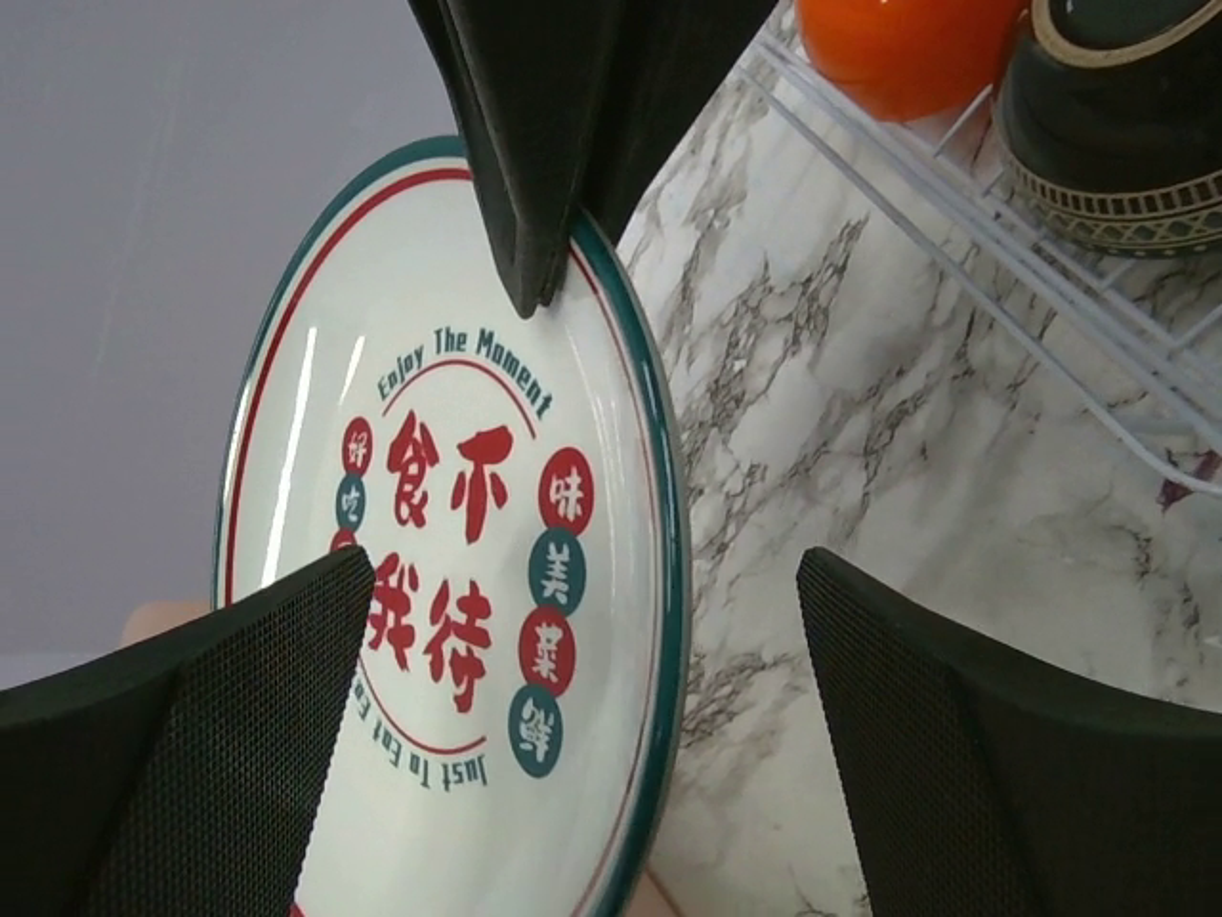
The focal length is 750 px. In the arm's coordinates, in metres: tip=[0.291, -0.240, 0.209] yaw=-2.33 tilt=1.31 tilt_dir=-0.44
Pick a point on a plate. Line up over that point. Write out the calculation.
Plate: pixel (440, 430)
Spot straight below the gripper: (584, 562)
Offset right in the image ≈ -0.044 m
Offset up in the image ≈ 0.037 m
Image right, in the arm's axes = (cos(yaw), sin(yaw)) = (cos(-2.33), sin(-2.33)) = (-0.688, -0.725)
Image up, in the arm's axes = (-sin(yaw), cos(yaw)) = (0.725, -0.688)
Move = offset right · image right + offset up · image up = -0.044 · (-0.688, -0.725) + 0.037 · (0.725, -0.688) = (0.057, 0.006) m
Target = tip + move = (0.291, -0.240) + (0.057, 0.006) = (0.348, -0.234) m
Distance to move = √(0.057² + 0.006²) = 0.057 m
Already lined up (within 0.02 m)? 0.057 ≥ 0.02, so no
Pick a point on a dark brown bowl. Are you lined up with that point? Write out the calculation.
Dark brown bowl: pixel (1110, 100)
Spot straight below the gripper: (584, 562)
Offset right in the image ≈ 0.082 m
Offset up in the image ≈ 0.119 m
Image right, in the arm's axes = (cos(yaw), sin(yaw)) = (cos(-2.33), sin(-2.33)) = (-0.688, -0.725)
Image up, in the arm's axes = (-sin(yaw), cos(yaw)) = (0.725, -0.688)
Move = offset right · image right + offset up · image up = 0.082 · (-0.688, -0.725) + 0.119 · (0.725, -0.688) = (0.030, -0.141) m
Target = tip + move = (0.291, -0.240) + (0.030, -0.141) = (0.321, -0.381) m
Distance to move = √(0.030² + (-0.141)²) = 0.144 m
Lined up (within 0.02 m)? 0.144 ≥ 0.02, so no
